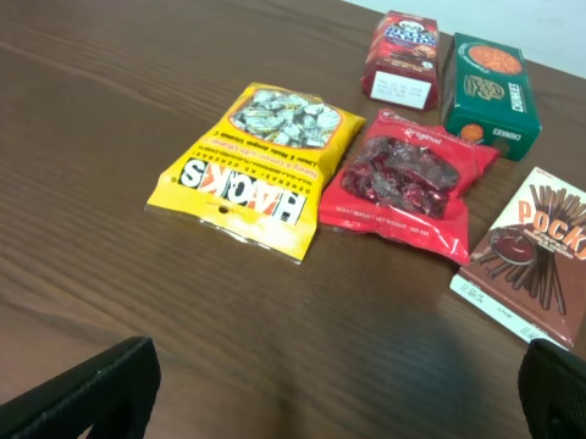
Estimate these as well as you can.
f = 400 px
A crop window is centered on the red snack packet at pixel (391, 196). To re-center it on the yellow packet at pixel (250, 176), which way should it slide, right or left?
left
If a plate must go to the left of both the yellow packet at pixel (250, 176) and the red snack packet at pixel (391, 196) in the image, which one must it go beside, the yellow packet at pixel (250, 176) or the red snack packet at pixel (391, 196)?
the yellow packet
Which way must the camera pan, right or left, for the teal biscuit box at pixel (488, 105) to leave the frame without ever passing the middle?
left
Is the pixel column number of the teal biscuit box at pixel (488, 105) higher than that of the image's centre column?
yes
